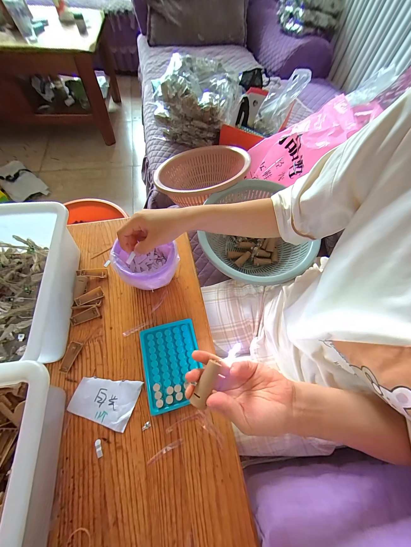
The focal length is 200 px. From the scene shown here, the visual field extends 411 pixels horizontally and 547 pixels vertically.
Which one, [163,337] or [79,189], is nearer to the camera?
[163,337]

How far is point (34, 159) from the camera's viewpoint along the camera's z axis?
4.355ft

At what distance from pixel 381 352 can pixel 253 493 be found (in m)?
0.316

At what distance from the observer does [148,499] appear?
0.281m

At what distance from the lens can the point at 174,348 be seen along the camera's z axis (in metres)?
0.359

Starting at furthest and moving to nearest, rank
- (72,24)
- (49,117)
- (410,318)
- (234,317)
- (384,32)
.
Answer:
(49,117) → (72,24) → (384,32) → (234,317) → (410,318)

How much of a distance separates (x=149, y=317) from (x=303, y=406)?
0.282 metres

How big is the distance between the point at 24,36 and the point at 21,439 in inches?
67.85

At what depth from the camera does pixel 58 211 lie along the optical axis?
36.0 cm

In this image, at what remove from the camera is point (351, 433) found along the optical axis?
0.765ft

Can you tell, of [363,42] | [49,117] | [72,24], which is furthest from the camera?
[49,117]

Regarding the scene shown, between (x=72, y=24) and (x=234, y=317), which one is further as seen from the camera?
(x=72, y=24)

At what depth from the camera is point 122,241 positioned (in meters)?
0.313

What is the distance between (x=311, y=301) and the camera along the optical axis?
0.329 metres

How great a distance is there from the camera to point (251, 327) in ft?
1.404

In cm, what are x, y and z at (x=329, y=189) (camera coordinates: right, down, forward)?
(16.3, -11.0, 26.6)

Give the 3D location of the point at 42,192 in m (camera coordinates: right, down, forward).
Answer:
(-0.930, -0.462, 1.150)

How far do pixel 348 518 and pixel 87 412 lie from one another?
1.229ft

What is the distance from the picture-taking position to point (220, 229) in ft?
1.171

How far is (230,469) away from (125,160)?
1585mm

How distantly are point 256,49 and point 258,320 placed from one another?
5.181 feet

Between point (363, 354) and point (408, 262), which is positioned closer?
point (408, 262)

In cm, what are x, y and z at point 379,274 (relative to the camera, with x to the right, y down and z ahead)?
(19.6, 0.1, 22.7)
